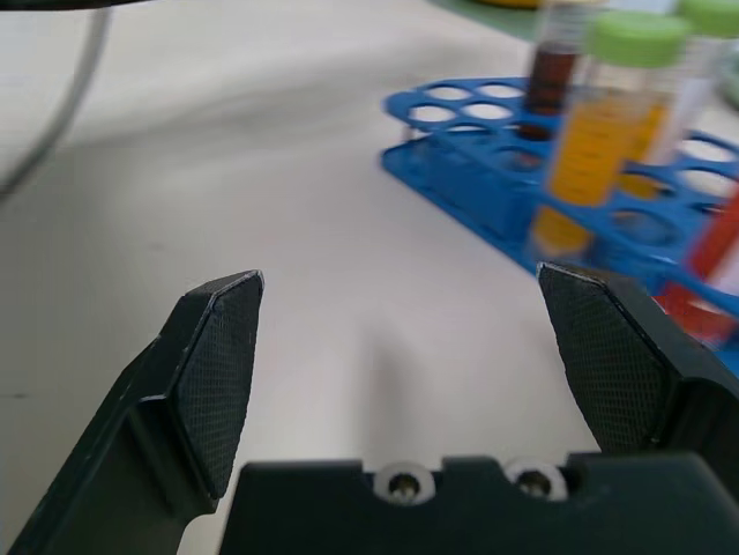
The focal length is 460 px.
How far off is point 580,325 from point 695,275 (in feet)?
0.400

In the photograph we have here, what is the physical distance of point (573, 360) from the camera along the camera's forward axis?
8.9cm

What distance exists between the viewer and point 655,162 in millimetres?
234

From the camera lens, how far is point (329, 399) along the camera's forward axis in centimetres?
17.7

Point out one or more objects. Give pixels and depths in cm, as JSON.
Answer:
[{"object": "rack", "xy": [463, 152], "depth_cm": 24.4}]

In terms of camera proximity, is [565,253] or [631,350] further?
[565,253]

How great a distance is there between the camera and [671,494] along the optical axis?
46 millimetres

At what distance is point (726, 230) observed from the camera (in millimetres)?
156

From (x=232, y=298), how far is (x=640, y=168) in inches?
8.99

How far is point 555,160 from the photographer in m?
0.209

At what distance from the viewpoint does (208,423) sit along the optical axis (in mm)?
70

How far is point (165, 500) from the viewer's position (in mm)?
64

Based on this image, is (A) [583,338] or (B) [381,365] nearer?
(A) [583,338]

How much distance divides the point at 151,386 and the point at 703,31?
24.5 cm

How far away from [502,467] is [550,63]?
266 millimetres

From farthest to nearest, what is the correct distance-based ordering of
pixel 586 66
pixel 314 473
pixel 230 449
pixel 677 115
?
pixel 677 115 > pixel 586 66 > pixel 230 449 > pixel 314 473

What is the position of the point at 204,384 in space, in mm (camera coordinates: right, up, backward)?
(-24, -17, -70)

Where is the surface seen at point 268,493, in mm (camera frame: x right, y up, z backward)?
(-10, -23, -49)
